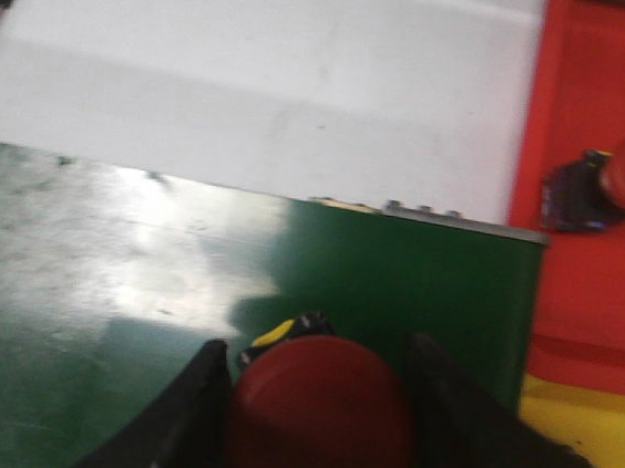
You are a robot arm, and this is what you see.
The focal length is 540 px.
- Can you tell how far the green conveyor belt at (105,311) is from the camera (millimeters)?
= 226
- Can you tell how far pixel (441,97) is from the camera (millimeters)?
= 326
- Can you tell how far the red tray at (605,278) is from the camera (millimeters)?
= 313
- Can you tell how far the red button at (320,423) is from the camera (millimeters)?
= 99
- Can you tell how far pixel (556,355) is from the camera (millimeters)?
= 277
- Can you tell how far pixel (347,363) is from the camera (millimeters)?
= 104
